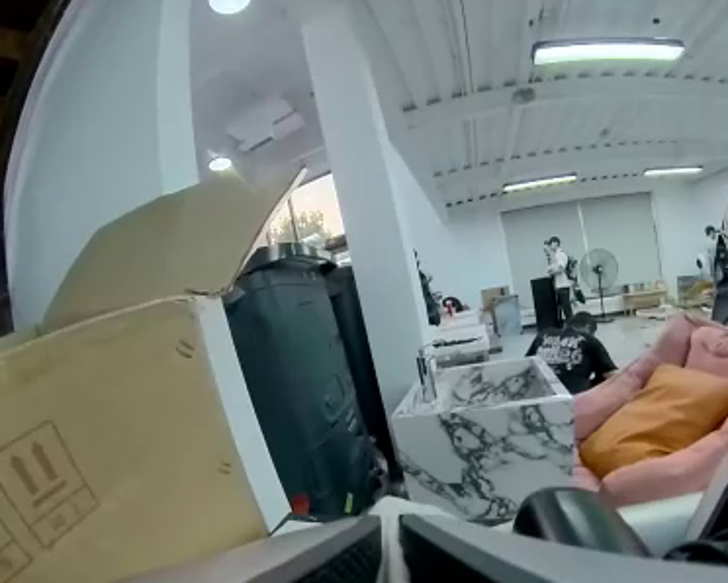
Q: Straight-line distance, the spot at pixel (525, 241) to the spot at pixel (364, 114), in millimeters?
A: Around 3952 millimeters.
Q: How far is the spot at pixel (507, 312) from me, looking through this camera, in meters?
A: Estimated at 4.309 meters.
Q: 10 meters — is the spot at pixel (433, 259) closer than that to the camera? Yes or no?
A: yes
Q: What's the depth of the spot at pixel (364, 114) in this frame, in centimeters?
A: Around 125.1 centimeters.
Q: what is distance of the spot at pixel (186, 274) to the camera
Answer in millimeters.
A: The camera is 306 millimeters from the spot at pixel (186, 274).
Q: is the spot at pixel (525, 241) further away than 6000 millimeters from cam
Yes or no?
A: no
